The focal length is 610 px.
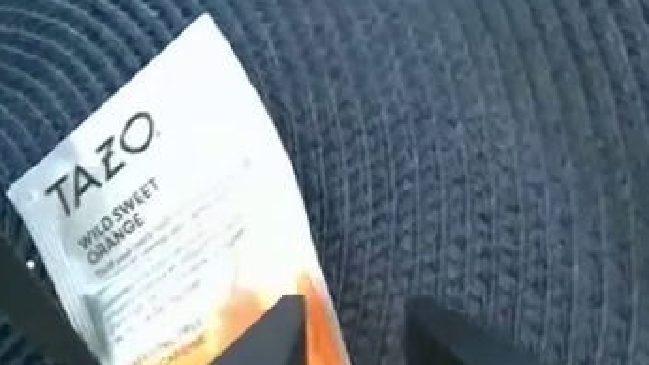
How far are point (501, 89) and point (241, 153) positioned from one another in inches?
2.28

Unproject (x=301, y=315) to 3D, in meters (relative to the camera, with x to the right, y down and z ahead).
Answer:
(-0.004, 0.021, 0.095)

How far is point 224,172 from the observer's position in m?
0.14

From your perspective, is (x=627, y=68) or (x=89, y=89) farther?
(x=89, y=89)

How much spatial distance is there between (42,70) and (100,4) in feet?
0.08

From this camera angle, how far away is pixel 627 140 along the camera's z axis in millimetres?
123

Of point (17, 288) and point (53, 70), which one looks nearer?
point (17, 288)

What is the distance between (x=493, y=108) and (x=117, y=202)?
88mm

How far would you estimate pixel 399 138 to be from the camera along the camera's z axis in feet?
0.44

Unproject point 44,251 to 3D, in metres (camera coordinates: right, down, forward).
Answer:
(-0.068, 0.017, 0.146)

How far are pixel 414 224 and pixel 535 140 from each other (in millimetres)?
30

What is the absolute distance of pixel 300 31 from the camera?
0.15 m

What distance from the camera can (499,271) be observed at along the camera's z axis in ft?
0.40

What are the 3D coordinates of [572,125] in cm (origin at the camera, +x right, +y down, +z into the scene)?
(5.0, -1.1, 12.6)

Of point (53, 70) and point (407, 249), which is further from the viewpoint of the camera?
point (53, 70)

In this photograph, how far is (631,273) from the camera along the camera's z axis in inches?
4.53

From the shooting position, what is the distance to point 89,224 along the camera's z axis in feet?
0.47

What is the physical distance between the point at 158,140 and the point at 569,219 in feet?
0.30

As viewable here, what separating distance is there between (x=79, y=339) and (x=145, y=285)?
1.8 cm

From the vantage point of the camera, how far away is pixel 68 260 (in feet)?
0.47

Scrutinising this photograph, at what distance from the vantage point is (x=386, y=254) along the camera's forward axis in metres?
0.13
